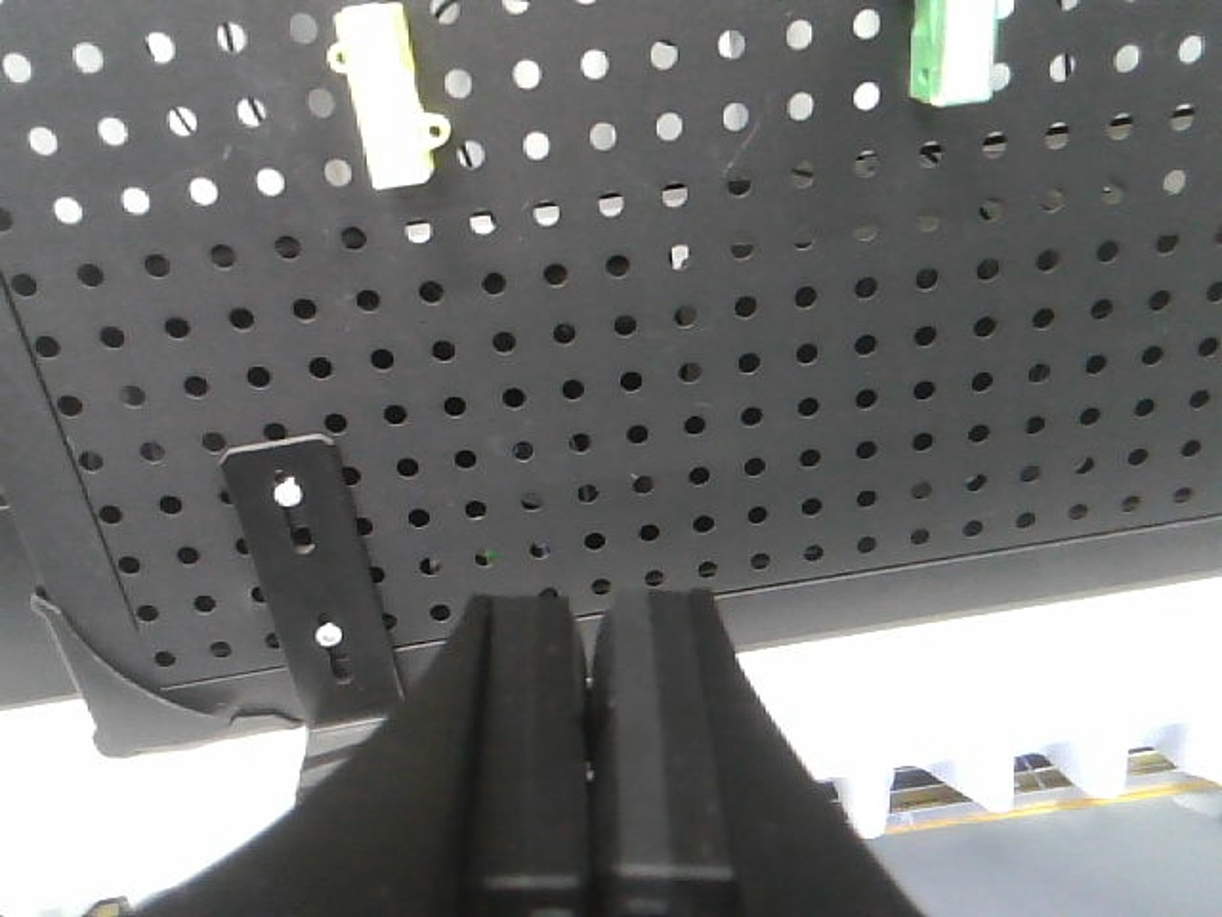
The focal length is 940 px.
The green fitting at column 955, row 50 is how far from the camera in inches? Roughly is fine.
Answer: roughly 8 inches
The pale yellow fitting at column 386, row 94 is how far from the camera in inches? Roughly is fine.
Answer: roughly 8 inches
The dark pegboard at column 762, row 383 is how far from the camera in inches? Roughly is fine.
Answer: roughly 10 inches
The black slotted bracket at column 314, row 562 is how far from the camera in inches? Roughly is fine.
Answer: roughly 10 inches
